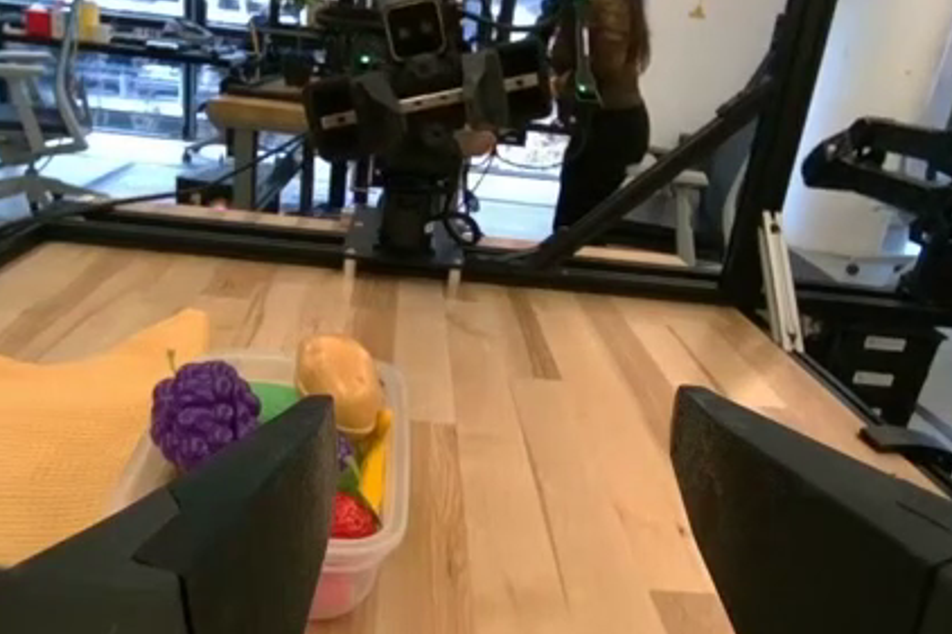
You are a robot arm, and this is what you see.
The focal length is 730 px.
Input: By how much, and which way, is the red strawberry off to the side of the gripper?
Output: left: 4.4 cm
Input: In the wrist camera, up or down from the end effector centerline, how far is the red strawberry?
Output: down: 13.4 cm
